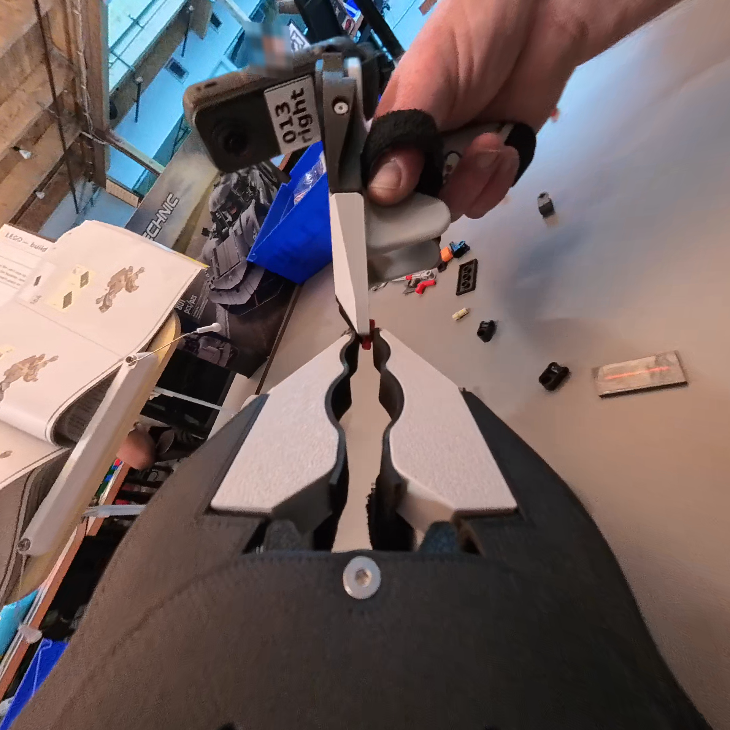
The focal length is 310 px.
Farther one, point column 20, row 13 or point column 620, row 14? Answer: Point column 20, row 13 lies farther out.
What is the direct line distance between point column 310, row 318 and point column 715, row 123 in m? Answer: ~0.425 metres
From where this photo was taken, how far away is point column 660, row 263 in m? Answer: Roughly 0.162 metres from the viewpoint.
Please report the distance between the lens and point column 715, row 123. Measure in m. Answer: The depth is 0.171 metres.
